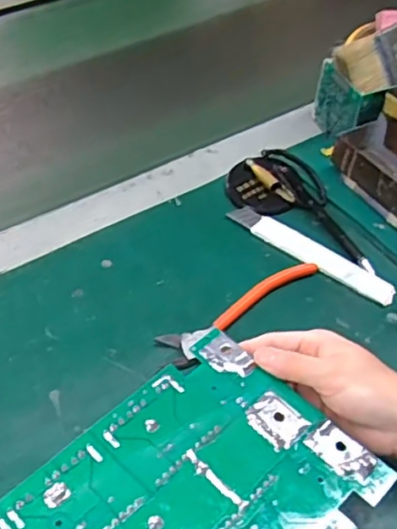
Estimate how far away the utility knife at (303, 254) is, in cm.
49.6
